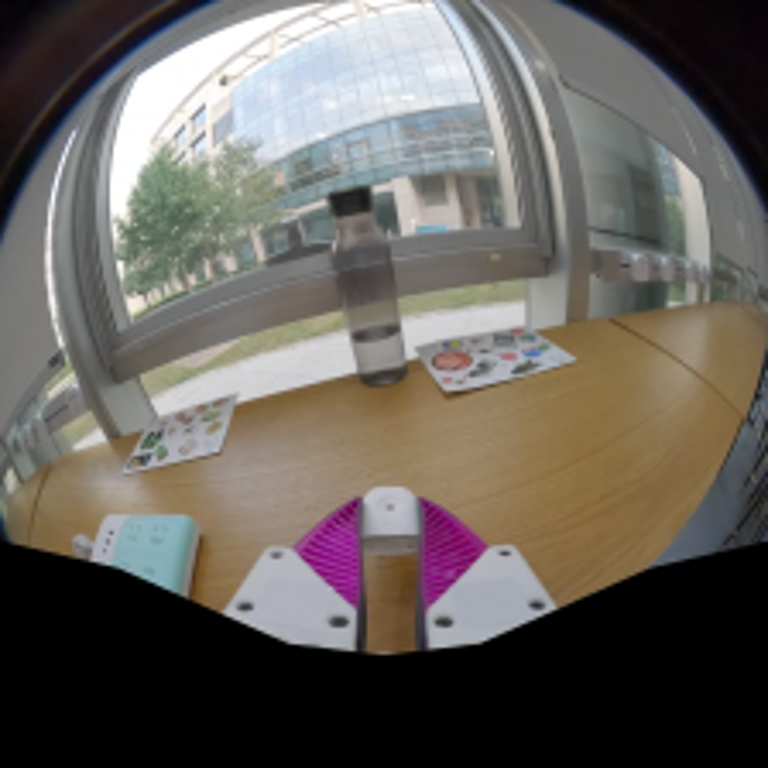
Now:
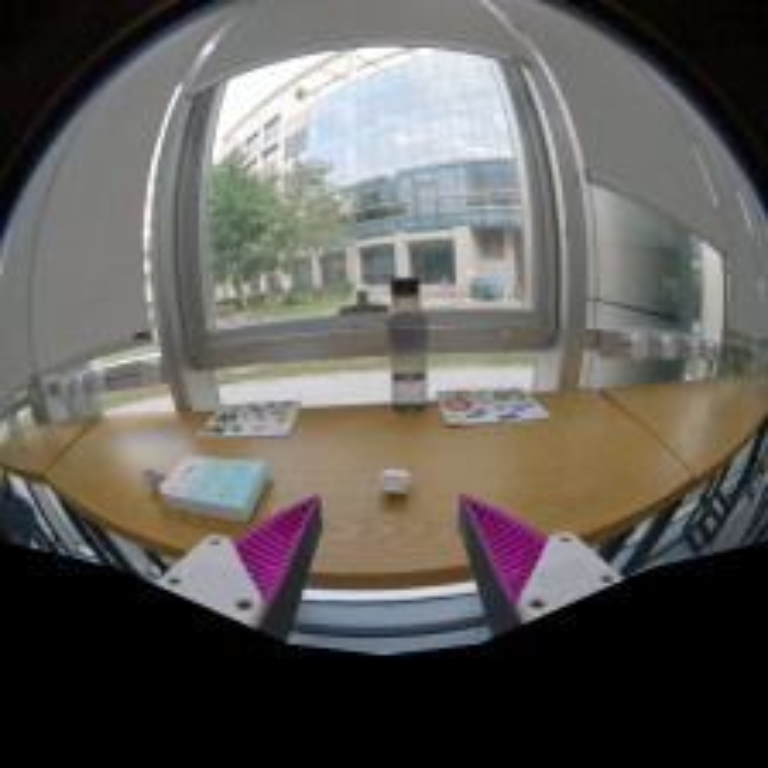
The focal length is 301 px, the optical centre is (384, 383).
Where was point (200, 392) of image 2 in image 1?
[127, 409]
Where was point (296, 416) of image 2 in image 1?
[231, 419]
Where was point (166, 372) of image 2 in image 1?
[86, 395]
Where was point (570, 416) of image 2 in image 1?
[599, 356]
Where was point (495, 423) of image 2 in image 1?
[510, 380]
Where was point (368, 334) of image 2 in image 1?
[309, 285]
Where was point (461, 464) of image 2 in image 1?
[487, 459]
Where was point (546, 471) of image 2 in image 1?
[608, 444]
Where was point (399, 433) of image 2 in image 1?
[378, 421]
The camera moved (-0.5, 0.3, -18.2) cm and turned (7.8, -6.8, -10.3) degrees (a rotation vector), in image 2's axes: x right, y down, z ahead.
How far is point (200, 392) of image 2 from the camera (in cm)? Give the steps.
Match in image 1: (127, 409)
Lens distortion: too large to triangulate
Depth ~ 68.4 cm
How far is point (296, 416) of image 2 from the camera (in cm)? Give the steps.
Match in image 1: (231, 419)
Lens distortion: too large to triangulate
Depth ~ 58.6 cm
